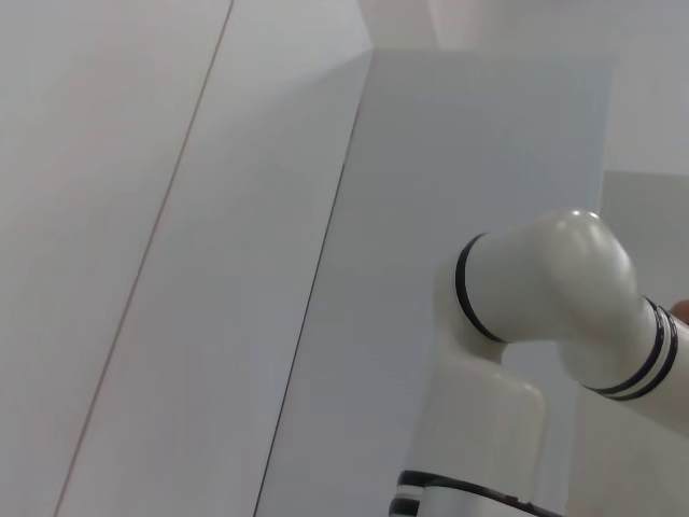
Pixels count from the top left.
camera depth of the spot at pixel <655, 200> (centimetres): 176.5
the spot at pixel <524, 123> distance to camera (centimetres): 100.2
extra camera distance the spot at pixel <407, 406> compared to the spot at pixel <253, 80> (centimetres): 14.1
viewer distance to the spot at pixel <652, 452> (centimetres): 173.4
